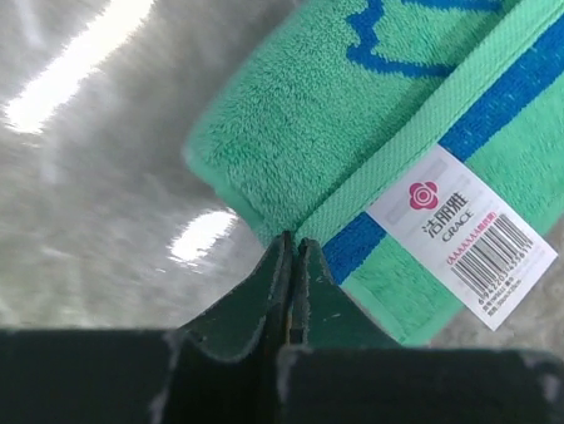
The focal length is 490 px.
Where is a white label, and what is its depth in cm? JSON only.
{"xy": [441, 212], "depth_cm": 16.1}
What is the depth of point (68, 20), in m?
0.146
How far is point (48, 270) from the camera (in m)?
0.172
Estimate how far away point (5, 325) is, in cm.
17.6
